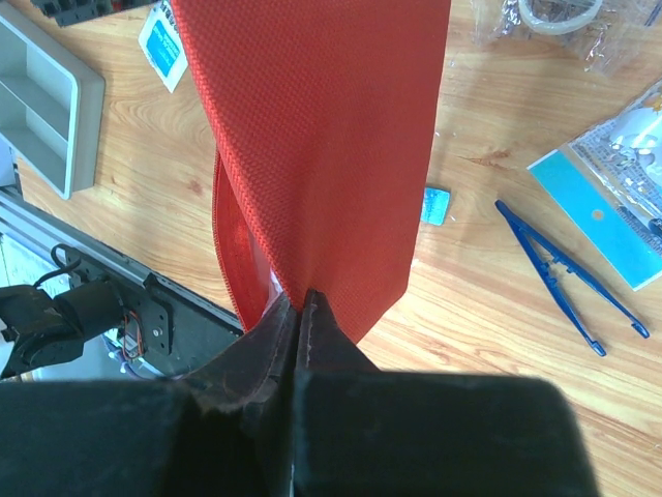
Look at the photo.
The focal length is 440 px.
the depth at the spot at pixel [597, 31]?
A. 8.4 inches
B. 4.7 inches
A
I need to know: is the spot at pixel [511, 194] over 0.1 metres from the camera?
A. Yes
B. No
A
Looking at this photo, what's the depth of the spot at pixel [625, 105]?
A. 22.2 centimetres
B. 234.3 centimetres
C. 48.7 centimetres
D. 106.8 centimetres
A
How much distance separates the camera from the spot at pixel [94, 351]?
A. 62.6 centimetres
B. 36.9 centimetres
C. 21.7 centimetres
A
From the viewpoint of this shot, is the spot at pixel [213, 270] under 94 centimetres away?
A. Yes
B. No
A
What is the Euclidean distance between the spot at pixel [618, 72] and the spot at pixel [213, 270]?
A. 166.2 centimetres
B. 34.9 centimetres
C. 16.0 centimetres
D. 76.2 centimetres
B
